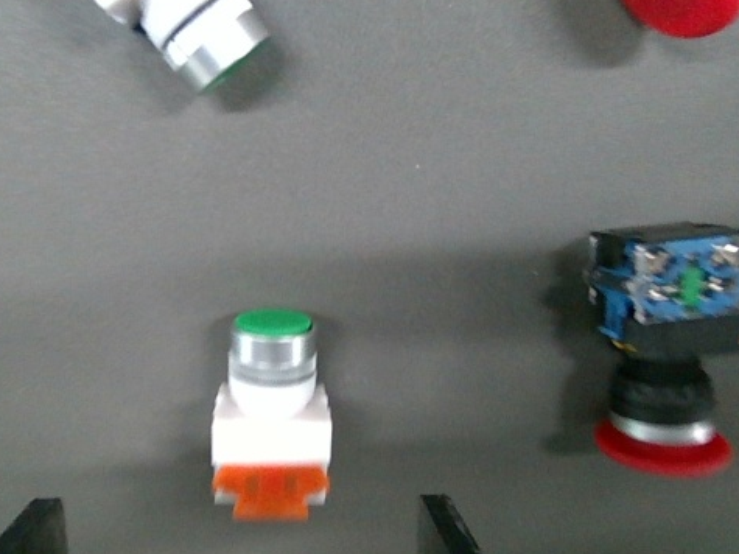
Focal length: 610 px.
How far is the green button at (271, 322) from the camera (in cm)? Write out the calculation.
Actual size ≈ 2.4 cm
Endpoints: (235, 322), (311, 322)
Size in the image = 311 − 235 = 76 px
Distance from the camera = focal length × actual size / size in the image = 610 × 2.4 / 76 = 19.3 cm
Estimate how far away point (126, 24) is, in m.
0.16
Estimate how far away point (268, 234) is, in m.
0.19
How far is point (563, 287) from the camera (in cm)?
20.1
